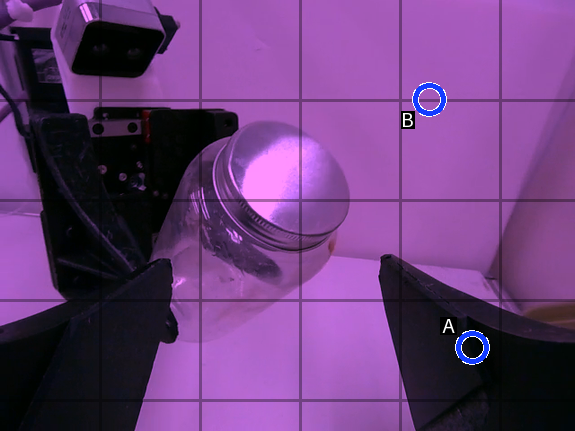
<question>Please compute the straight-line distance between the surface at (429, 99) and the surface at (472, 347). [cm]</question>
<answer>71.0</answer>
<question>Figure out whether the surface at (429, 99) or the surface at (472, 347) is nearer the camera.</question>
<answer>surface at (472, 347)</answer>
